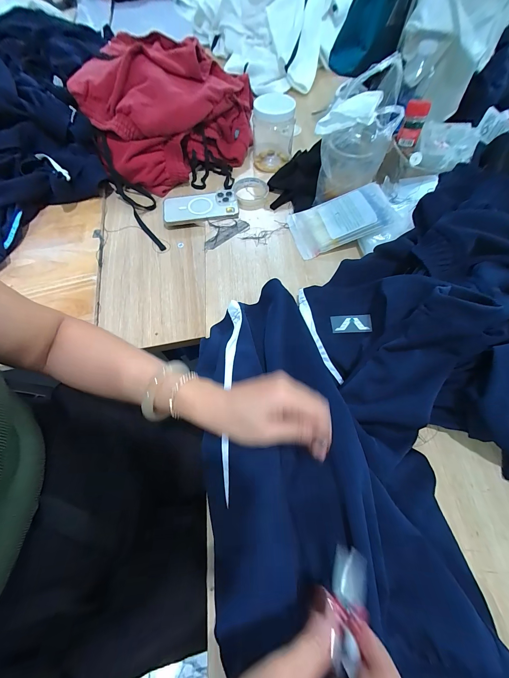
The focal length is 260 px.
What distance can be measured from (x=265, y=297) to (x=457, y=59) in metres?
0.637

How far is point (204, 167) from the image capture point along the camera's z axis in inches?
25.62

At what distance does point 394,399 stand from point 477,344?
0.109m

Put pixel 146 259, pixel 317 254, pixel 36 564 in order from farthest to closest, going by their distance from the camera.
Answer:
pixel 146 259
pixel 317 254
pixel 36 564

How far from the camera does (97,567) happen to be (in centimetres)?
27.1

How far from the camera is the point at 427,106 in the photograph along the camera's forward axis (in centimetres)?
48.5

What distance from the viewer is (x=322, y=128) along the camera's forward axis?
458mm

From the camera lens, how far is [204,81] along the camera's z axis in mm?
566

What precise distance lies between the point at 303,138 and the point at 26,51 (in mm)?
733

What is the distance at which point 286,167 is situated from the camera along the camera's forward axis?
24.70 inches

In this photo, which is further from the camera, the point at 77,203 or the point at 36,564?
the point at 77,203

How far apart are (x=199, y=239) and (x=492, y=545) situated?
64.6 centimetres

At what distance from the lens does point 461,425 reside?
31.4 cm

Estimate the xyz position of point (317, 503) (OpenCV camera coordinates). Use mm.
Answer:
(68, 176, 278)

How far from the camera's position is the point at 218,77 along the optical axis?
1.926ft

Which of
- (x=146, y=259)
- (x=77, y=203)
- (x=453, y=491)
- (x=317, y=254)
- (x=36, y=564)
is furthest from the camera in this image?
(x=77, y=203)

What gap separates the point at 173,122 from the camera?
55.8cm

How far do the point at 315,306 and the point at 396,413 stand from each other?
0.190 meters

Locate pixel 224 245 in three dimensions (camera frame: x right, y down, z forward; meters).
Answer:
(-0.057, -0.178, 0.490)

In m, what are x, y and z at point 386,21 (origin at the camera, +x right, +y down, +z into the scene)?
(0.279, -0.674, 0.548)

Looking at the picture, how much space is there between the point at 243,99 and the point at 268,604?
0.919 m

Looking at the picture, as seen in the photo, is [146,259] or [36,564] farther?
[146,259]
